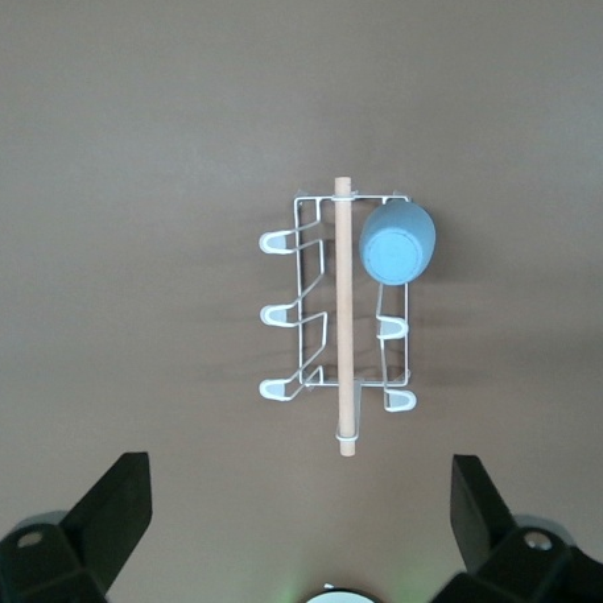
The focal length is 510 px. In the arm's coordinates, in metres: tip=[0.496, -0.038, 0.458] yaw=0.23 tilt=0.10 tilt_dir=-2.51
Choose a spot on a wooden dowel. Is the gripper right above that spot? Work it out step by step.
Wooden dowel: pixel (342, 323)
Where the gripper would land: (351, 321)
Gap right in the image ≈ -0.008 m
Gap up in the image ≈ -0.002 m
Image right, in the arm's axes = (cos(yaw), sin(yaw)) = (cos(0.23), sin(0.23)) = (0.974, 0.228)
Image up, in the arm's axes = (-sin(yaw), cos(yaw)) = (-0.228, 0.974)
Move = gap right × image right + gap up × image up = -0.008 × (0.974, 0.228) + (-0.002) × (-0.228, 0.974) = (-0.007, -0.004) m
New position = tip + move = (0.496, -0.038) + (-0.007, -0.004) = (0.489, -0.042) m
Distance to move = √((-0.007)² + (-0.004)²) = 0.008 m
Lined up (within 0.02 m)? 0.008 < 0.02, so yes
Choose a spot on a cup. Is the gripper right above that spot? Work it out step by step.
Cup: pixel (397, 243)
Where the gripper would land: (351, 321)
Gap right in the image ≈ 0.041 m
Gap up in the image ≈ 0.066 m
Image right, in the arm's axes = (cos(yaw), sin(yaw)) = (cos(0.23), sin(0.23)) = (0.974, 0.228)
Image up, in the arm's axes = (-sin(yaw), cos(yaw)) = (-0.228, 0.974)
Move = gap right × image right + gap up × image up = 0.041 × (0.974, 0.228) + 0.066 × (-0.228, 0.974) = (0.025, 0.074) m
New position = tip + move = (0.496, -0.038) + (0.025, 0.074) = (0.521, 0.036) m
Distance to move = √(0.025² + 0.074²) = 0.078 m
Lined up (within 0.02 m)? 0.078 ≥ 0.02, so no
